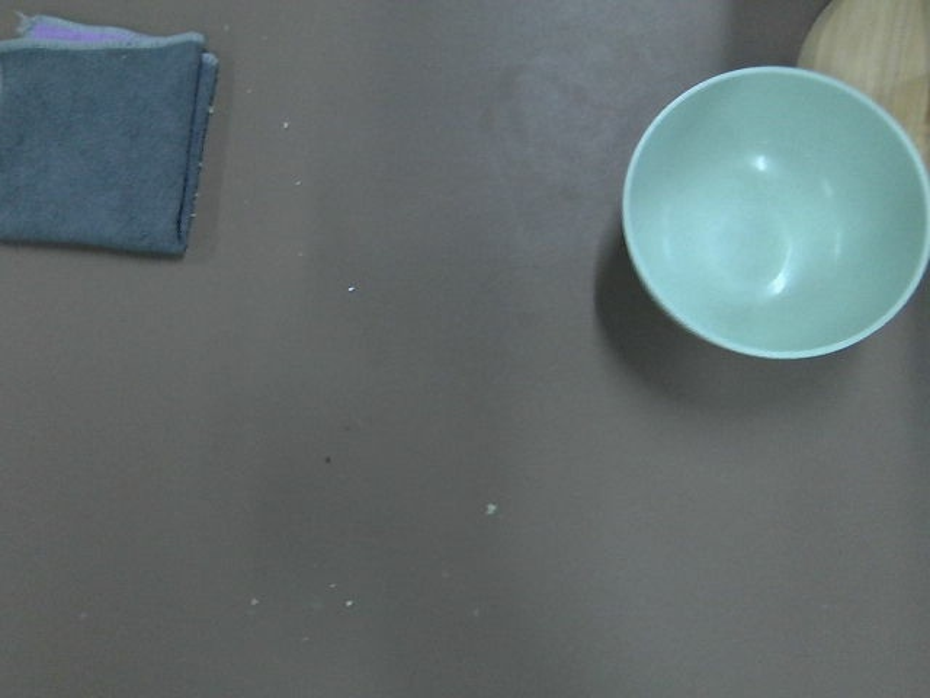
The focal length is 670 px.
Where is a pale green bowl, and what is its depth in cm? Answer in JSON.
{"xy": [776, 192], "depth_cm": 34.3}
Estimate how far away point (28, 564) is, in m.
0.364
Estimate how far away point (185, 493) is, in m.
0.362
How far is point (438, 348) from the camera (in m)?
0.361
